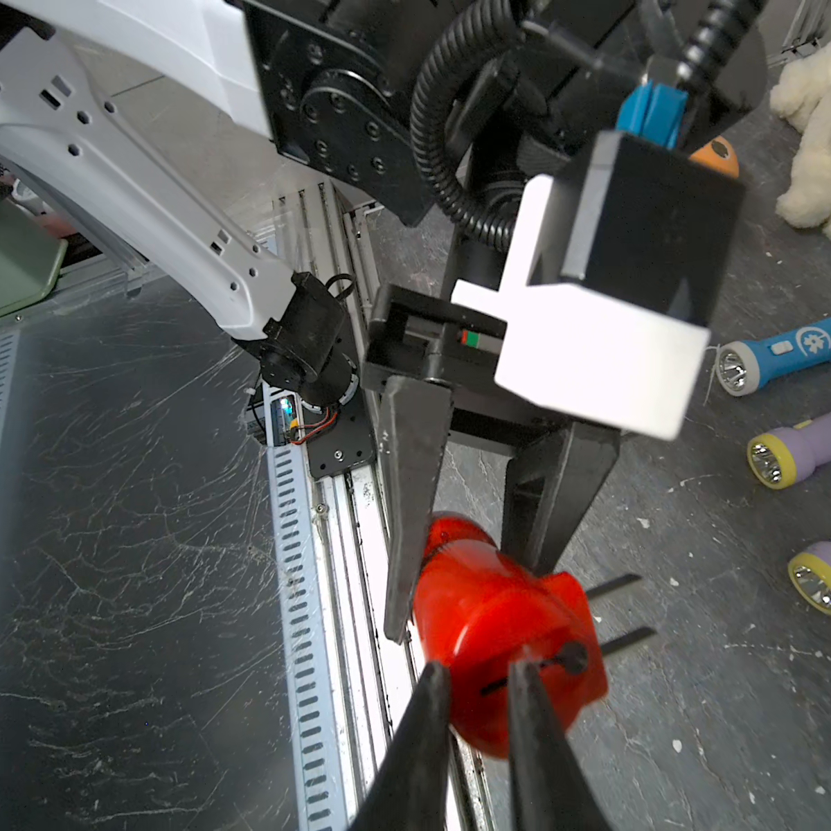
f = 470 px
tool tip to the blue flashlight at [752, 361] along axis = 336 mm
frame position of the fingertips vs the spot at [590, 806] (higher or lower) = higher
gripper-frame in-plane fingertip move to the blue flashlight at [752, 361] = 238 mm to the right, 59 mm down
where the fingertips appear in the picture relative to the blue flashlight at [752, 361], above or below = below
